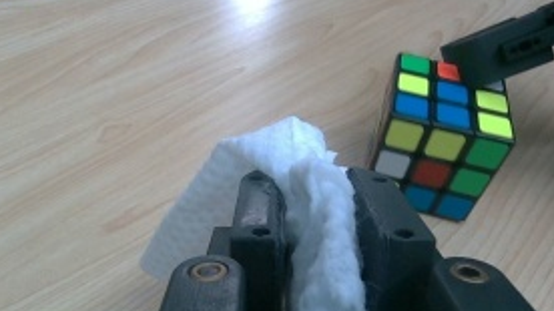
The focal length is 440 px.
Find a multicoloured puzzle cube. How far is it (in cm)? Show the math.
Pixel: (446, 135)
Opposite edges: (381, 122), (505, 157)
Span in the image = √((505 - 381)² + (157 - 122)²) = 129 px
Actual span ≈ 5.7 cm
Depth = focal length × actual span / span in the image = 440 × 5.7 / 129 = 19.4 cm
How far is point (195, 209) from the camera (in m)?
0.138
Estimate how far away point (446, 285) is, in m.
0.067
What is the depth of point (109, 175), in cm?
23.0
